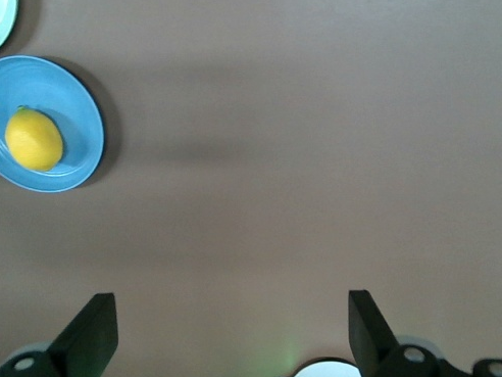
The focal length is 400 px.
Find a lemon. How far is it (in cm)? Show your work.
Pixel: (34, 140)
Edge pixels: (11, 117), (56, 163)
Apparent size = sqrt((56 - 11)^2 + (163 - 117)^2) = 64 px
Real size: about 8.1 cm
Depth = focal length * real size / apparent size = 400 * 8.1 / 64 = 50.6 cm
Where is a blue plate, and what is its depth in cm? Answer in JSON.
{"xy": [79, 105], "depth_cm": 54.3}
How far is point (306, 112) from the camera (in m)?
0.527
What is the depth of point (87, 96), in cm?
53.0
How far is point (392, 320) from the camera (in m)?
0.624
